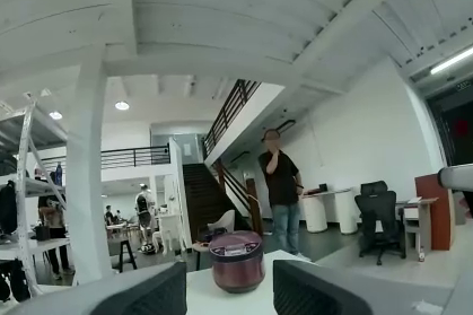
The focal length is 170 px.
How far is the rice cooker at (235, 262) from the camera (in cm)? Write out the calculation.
Actual size ≈ 20.3 cm
Edge pixels: (212, 265), (262, 259)
Apparent size = √((262 - 212)² + (265 - 259)²) = 50 px
Distance from the camera = focal length × actual size / apparent size = 170 × 20.3 / 50 = 69.0 cm
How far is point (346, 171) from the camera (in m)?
2.667
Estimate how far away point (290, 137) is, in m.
3.954
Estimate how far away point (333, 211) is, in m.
2.982
